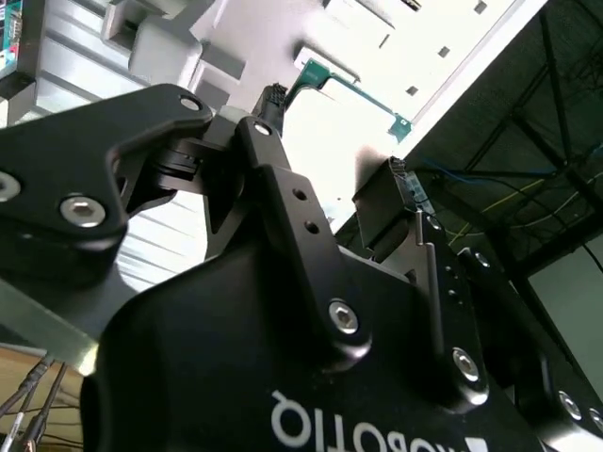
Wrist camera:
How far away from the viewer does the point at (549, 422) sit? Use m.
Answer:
0.088 meters
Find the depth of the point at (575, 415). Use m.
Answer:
0.087 meters
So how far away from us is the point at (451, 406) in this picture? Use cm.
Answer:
7.4 centimeters
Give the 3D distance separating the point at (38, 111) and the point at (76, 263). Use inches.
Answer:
14.9 inches
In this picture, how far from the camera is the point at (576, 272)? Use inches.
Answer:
45.5 inches
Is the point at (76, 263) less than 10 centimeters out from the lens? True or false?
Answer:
true
